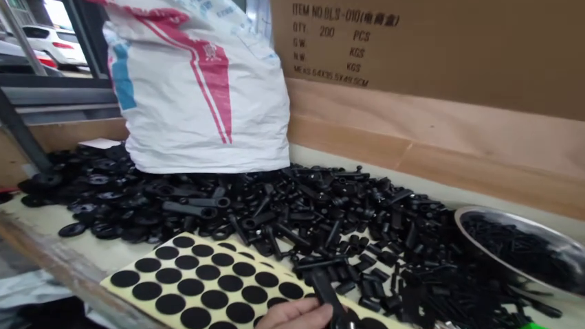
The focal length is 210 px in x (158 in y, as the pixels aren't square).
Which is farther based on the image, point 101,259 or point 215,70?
point 215,70

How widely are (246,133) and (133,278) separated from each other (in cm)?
39.0

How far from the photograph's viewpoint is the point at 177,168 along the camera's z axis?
1.536 feet

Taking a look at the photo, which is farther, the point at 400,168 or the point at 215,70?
the point at 400,168

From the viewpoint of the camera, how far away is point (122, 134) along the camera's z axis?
0.569 m

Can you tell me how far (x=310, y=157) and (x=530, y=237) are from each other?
621 millimetres

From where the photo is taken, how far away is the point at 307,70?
596 mm

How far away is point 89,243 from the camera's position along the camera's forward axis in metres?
0.359

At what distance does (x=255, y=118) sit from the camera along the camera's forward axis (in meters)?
0.494

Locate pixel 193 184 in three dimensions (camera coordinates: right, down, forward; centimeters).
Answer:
(-22.4, 6.4, 49.1)

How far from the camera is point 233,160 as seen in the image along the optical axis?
1.613 feet

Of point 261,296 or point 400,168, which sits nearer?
point 261,296

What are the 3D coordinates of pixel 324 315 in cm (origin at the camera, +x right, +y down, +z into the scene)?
(3.3, 20.9, 20.0)

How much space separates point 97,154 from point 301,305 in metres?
0.614

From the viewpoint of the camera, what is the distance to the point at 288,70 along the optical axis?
624 mm

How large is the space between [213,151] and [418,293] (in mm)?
515

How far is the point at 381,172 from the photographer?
613mm

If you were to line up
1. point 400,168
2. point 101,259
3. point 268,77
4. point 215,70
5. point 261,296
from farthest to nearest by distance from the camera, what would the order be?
point 400,168 → point 268,77 → point 215,70 → point 101,259 → point 261,296

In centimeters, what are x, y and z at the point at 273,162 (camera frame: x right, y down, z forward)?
(-4.9, -0.2, 56.7)

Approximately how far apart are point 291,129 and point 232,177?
0.278 m

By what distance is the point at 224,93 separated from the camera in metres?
0.453

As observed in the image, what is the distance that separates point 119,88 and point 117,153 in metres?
0.188

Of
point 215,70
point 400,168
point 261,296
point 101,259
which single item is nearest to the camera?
point 261,296
